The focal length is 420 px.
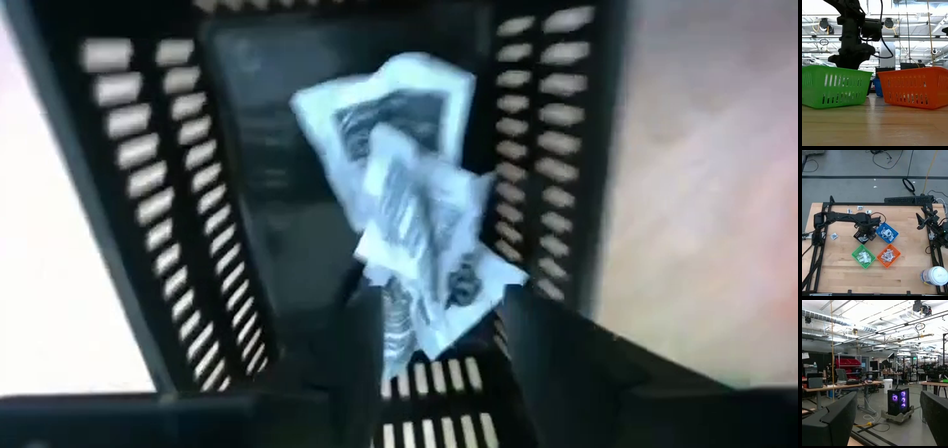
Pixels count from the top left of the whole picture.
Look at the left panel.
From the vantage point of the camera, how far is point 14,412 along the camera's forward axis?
0.116ft

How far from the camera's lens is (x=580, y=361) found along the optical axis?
0.217 ft

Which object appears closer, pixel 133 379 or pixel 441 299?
pixel 441 299

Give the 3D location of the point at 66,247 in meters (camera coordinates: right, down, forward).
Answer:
(-0.115, 0.008, 0.144)

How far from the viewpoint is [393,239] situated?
121mm

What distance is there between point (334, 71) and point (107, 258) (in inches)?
3.05

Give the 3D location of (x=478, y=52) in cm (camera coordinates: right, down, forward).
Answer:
(2.4, -5.2, 12.6)

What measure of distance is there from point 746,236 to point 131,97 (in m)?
0.210

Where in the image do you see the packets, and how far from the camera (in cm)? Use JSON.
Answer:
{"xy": [405, 202], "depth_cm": 11.8}

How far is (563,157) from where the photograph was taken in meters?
0.106

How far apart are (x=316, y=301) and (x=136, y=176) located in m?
0.080

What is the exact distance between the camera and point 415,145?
0.120m

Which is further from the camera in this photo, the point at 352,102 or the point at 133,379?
the point at 133,379

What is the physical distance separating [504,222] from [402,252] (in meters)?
0.037

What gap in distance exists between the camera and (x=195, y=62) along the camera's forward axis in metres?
0.115

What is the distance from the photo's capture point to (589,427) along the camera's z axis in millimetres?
64

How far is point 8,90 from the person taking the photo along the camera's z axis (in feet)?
0.404

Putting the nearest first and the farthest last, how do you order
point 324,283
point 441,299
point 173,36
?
1. point 173,36
2. point 441,299
3. point 324,283
